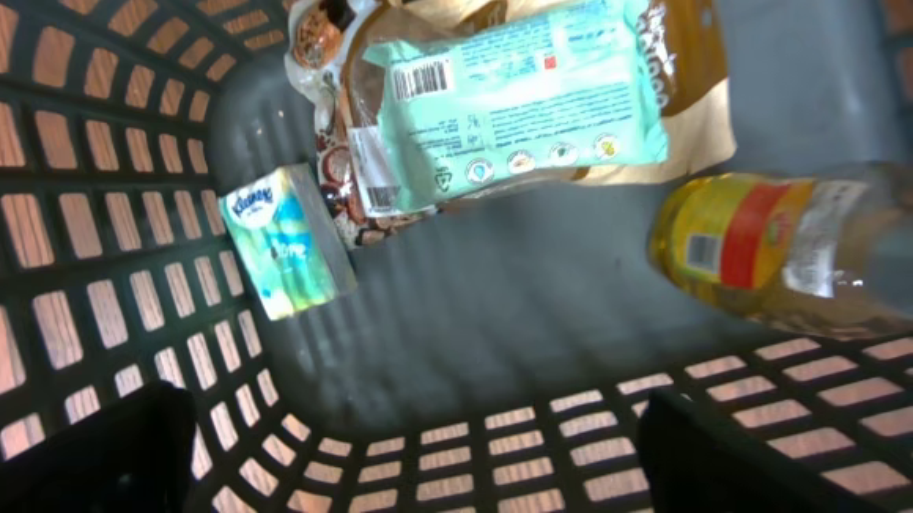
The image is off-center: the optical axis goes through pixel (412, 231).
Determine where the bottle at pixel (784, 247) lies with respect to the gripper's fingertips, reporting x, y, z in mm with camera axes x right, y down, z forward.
(125, -28, 73)
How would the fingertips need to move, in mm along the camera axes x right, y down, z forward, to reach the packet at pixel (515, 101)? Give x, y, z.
(48, -92, 136)
